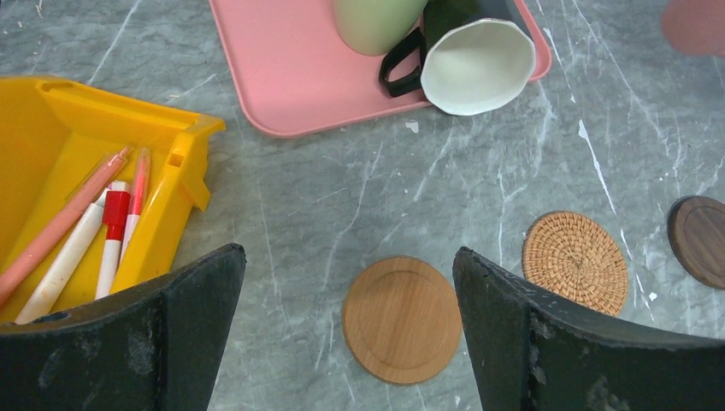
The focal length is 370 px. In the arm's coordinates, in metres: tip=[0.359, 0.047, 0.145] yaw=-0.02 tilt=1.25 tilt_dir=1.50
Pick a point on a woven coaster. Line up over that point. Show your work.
Woven coaster: pixel (574, 265)
Going straight down, the gripper lands at: (323, 292)
Gap right in the picture ~ 0.212 m
Gap up in the picture ~ 0.029 m
Picture right, in the arm's axes = (cos(yaw), sin(yaw)) = (cos(-0.02), sin(-0.02)) = (1.000, -0.020)
Picture up, in the arm's axes = (-sin(yaw), cos(yaw)) = (0.020, 1.000)
Move = gap right * picture right + gap up * picture up = 0.212 * (1.000, -0.020) + 0.029 * (0.020, 1.000) = (0.213, 0.025) m
New position = tip + move = (0.359, 0.047) + (0.213, 0.025) = (0.572, 0.072) m
Distance to move = sqrt(0.213**2 + 0.025**2) = 0.214 m
Lined up before the move (within 0.02 m)? 0.214 >= 0.02, so no
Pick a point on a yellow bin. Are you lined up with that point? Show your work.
Yellow bin: pixel (68, 123)
Going straight down, the gripper lands at: (323, 292)
Gap right in the picture ~ -0.188 m
Gap up in the picture ~ 0.108 m
Picture right, in the arm's axes = (cos(yaw), sin(yaw)) = (cos(-0.02), sin(-0.02)) = (1.000, -0.020)
Picture up, in the arm's axes = (-sin(yaw), cos(yaw)) = (0.020, 1.000)
Move = gap right * picture right + gap up * picture up = -0.188 * (1.000, -0.020) + 0.108 * (0.020, 1.000) = (-0.186, 0.112) m
New position = tip + move = (0.359, 0.047) + (-0.186, 0.112) = (0.173, 0.159) m
Distance to move = sqrt((-0.186)**2 + 0.112**2) = 0.217 m
Lined up (within 0.02 m)? 0.217 >= 0.02, so no
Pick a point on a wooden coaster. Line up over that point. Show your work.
Wooden coaster: pixel (401, 314)
Going straight down, the gripper lands at: (323, 292)
Gap right in the picture ~ 0.058 m
Gap up in the picture ~ -0.015 m
Picture right, in the arm's axes = (cos(yaw), sin(yaw)) = (cos(-0.02), sin(-0.02)) = (1.000, -0.020)
Picture up, in the arm's axes = (-sin(yaw), cos(yaw)) = (0.020, 1.000)
Move = gap right * picture right + gap up * picture up = 0.058 * (1.000, -0.020) + (-0.015) * (0.020, 1.000) = (0.058, -0.016) m
New position = tip + move = (0.359, 0.047) + (0.058, -0.016) = (0.417, 0.031) m
Distance to move = sqrt(0.058**2 + (-0.016)**2) = 0.060 m
Lined up before the move (within 0.02 m)? 0.060 >= 0.02, so no
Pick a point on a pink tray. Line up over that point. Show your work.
Pink tray: pixel (305, 81)
Going straight down, the gripper lands at: (323, 292)
Gap right in the picture ~ -0.025 m
Gap up in the picture ~ 0.177 m
Picture right, in the arm's axes = (cos(yaw), sin(yaw)) = (cos(-0.02), sin(-0.02)) = (1.000, -0.020)
Picture up, in the arm's axes = (-sin(yaw), cos(yaw)) = (0.020, 1.000)
Move = gap right * picture right + gap up * picture up = -0.025 * (1.000, -0.020) + 0.177 * (0.020, 1.000) = (-0.021, 0.177) m
New position = tip + move = (0.359, 0.047) + (-0.021, 0.177) = (0.338, 0.224) m
Distance to move = sqrt((-0.021)**2 + 0.177**2) = 0.178 m
Lined up before the move (within 0.02 m)? 0.178 >= 0.02, so no
